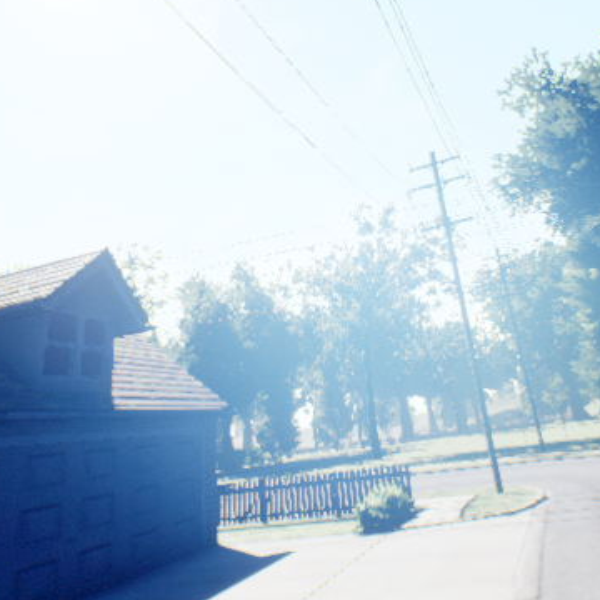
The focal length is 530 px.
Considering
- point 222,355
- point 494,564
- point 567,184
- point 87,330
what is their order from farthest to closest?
point 222,355 → point 567,184 → point 87,330 → point 494,564

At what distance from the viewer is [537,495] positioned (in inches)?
601

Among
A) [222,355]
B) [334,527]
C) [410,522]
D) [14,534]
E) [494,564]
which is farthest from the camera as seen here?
[222,355]

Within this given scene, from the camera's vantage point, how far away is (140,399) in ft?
46.0

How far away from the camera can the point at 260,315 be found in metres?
72.4

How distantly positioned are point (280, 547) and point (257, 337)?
5545 cm

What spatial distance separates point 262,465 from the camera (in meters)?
70.3

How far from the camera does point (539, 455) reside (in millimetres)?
27930

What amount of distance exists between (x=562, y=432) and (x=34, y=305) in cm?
5155

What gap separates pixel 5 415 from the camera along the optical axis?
10.2 m

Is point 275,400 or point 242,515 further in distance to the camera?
point 275,400

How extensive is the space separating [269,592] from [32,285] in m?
7.84

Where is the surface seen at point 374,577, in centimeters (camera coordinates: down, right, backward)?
(454, 133, -977)

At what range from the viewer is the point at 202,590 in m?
10.9

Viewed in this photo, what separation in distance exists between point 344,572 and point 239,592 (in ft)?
6.12

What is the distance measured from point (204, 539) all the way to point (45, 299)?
7.90 meters

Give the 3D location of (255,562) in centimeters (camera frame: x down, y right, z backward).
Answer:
(548, -84, -1273)

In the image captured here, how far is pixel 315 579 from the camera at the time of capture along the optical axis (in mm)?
10446

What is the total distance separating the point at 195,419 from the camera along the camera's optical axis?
15878 mm

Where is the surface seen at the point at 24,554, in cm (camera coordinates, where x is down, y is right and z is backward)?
(433, -478, -1086)

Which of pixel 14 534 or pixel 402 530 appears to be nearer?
pixel 14 534

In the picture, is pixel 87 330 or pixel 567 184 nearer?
pixel 87 330

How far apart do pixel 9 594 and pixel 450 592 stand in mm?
7454
